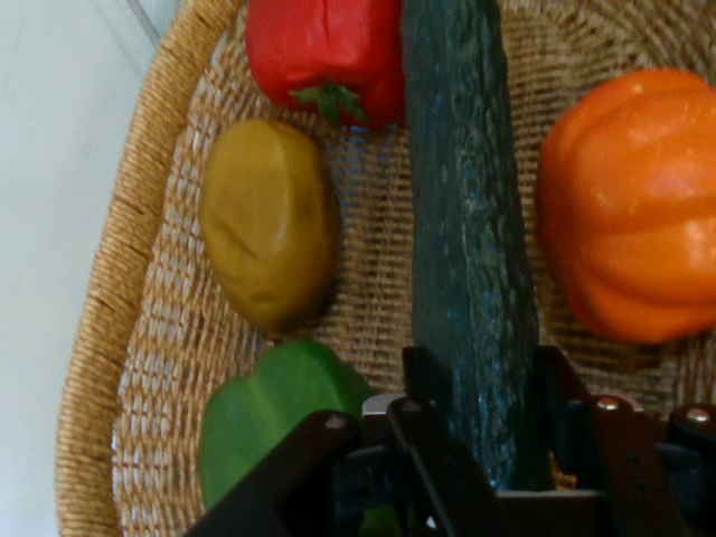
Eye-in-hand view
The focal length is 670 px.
> What are the coordinates, in millimetres, of the dark green cucumber in a camera-centered frame with axes x right, y down, z forward?
(28, -11, 176)
> How is the brownish potato positioned relative to the camera? Give its x, y, z in millimetres, where the axes are x right, y down, z forward.
(-35, -19, 266)
> I need the 3D location of the orange pumpkin in the camera's coordinate frame (x right, y down, z forward). What is it in millimetres?
(73, -18, 183)
